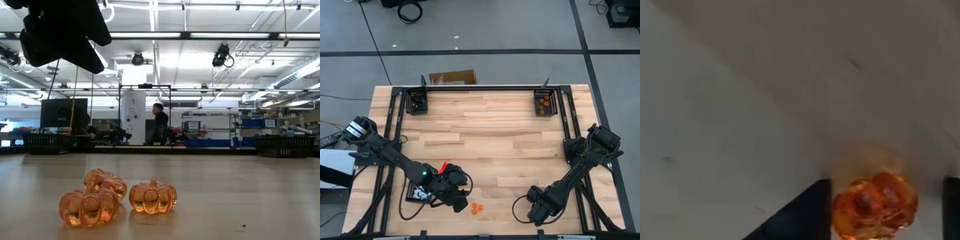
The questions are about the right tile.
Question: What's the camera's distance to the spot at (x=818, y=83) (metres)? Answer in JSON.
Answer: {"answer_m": 0.088}

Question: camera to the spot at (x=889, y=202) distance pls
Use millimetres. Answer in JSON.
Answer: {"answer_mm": 95}

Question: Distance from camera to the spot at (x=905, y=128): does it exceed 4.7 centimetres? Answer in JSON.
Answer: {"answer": true}

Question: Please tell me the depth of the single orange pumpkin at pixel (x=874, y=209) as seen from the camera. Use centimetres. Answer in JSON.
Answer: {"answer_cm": 9.5}

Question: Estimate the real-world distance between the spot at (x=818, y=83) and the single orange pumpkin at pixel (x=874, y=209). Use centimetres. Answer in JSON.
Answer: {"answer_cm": 3.5}

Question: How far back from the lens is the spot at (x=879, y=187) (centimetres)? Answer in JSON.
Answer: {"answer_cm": 9.7}

